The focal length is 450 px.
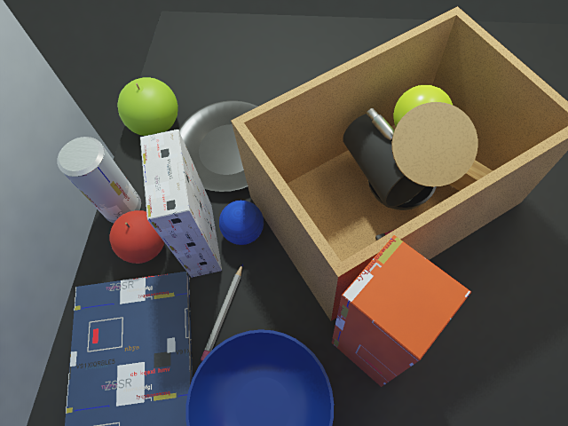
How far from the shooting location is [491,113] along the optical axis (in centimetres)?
55.0

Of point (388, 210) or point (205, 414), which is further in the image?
point (388, 210)

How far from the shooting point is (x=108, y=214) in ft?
1.92

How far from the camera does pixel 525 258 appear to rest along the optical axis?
0.56 metres

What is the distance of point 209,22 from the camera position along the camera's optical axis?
30.70 inches

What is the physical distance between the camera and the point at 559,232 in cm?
57.6

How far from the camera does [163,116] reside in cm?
63.1

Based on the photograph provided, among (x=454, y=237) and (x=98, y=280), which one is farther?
(x=98, y=280)

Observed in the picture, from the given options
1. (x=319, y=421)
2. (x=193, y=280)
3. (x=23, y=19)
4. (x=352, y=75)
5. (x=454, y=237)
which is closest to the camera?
(x=319, y=421)

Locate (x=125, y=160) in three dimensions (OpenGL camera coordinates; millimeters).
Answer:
(-232, 77, -663)

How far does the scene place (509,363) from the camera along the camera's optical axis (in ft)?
1.68

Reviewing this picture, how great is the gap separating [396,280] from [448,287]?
0.04 m

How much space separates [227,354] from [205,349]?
1.53 inches

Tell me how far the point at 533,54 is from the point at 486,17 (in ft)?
3.67

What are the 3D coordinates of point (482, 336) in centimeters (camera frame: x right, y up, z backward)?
(23.1, -14.4, -52.5)

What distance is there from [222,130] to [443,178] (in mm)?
331

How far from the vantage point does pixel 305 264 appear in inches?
19.82
